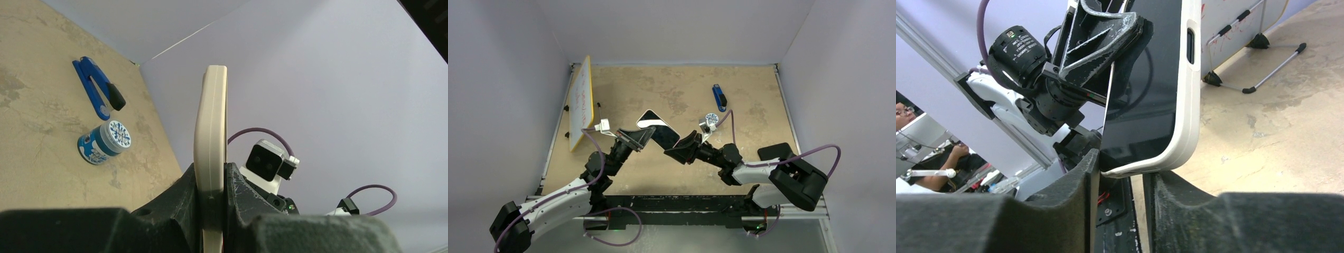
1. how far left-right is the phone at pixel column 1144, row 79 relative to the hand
1.2cm right
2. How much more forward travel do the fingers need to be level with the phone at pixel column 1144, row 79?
1.3cm
